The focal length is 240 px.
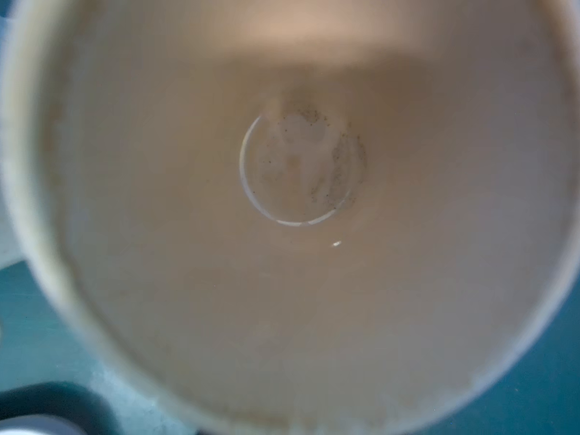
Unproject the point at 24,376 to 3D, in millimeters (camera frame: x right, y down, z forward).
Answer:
(-152, 85, 150)

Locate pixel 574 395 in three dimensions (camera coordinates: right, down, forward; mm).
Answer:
(185, 108, 163)

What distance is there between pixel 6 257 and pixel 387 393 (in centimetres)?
19.1

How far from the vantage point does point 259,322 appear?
66mm

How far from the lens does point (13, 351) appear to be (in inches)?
5.79

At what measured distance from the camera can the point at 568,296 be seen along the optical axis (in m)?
0.150

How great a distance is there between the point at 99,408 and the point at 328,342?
0.564ft

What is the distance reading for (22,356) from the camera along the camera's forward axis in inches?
5.82

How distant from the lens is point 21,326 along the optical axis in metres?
0.144

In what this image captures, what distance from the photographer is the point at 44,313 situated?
5.63 inches

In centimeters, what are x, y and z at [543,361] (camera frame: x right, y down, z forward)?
(16.0, 8.6, 15.8)

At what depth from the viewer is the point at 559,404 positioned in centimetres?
16.4

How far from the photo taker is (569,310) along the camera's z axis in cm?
15.1

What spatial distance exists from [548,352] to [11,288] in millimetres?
319

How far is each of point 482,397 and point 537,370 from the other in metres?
0.038

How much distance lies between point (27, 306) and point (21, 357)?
0.029 meters

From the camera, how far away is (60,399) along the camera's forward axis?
15.3cm

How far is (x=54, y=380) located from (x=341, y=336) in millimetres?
183

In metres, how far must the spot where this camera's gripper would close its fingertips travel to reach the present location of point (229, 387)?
0.048

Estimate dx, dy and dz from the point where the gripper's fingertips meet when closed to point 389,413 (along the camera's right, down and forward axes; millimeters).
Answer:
(19, -7, -46)
